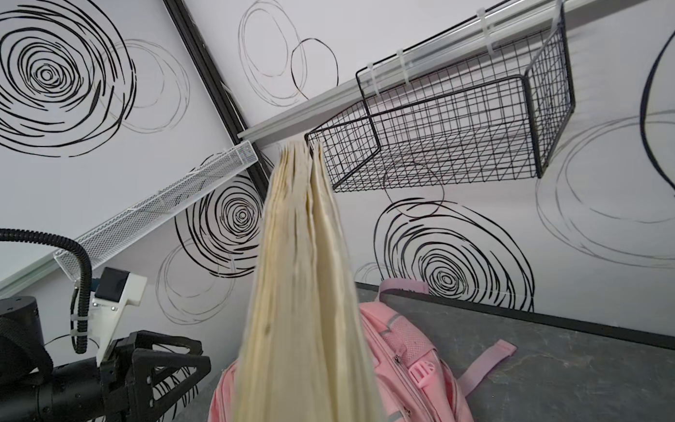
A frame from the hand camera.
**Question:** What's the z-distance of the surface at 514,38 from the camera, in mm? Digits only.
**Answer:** 397

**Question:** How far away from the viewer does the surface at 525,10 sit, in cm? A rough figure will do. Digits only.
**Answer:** 38

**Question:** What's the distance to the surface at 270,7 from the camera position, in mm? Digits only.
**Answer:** 613

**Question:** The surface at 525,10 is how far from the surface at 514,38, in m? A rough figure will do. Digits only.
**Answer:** 0.03

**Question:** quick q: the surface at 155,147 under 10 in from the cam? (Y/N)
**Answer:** N

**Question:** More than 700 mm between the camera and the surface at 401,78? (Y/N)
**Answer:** N

